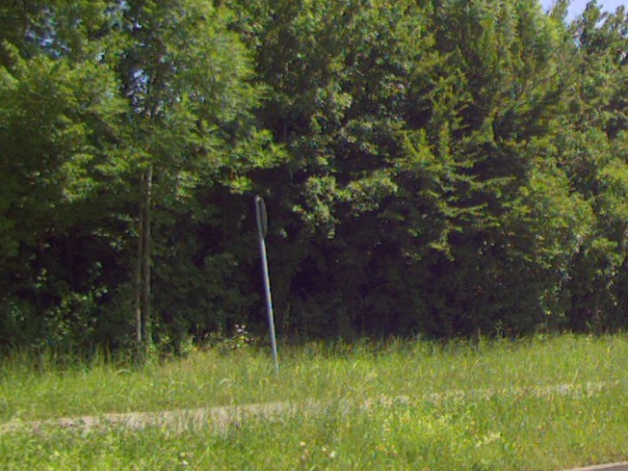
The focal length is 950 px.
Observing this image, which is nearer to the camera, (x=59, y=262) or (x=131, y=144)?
(x=131, y=144)

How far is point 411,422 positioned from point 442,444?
0.36m

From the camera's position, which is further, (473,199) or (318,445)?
(473,199)

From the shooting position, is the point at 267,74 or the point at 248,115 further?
the point at 267,74

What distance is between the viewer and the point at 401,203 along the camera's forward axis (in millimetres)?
19486

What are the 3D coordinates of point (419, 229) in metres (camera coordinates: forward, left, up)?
(20.48, -2.30, 0.12)

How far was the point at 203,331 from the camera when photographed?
19.3 m

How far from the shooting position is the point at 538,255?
68.5ft

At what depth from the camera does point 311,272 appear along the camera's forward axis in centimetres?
2129

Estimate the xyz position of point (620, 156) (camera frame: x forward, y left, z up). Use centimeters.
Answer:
(2924, -970, 241)

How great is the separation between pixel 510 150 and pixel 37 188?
9.75 metres

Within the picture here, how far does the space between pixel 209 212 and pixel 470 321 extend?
21.4ft

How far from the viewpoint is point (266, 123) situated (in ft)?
66.0

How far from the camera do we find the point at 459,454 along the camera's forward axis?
8.04 meters

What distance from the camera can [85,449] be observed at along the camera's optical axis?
23.9 ft

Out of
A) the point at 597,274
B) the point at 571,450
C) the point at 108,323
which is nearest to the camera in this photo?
the point at 571,450

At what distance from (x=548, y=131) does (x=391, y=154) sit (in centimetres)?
658

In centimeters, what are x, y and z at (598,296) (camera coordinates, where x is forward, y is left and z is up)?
(2381, -735, -150)

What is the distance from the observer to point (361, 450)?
8.12 m

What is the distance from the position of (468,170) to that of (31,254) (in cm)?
945

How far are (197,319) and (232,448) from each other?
11452 mm

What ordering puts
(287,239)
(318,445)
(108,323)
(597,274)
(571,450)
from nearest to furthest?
(318,445) < (571,450) < (108,323) < (287,239) < (597,274)

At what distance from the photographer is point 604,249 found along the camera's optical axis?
22.9 m
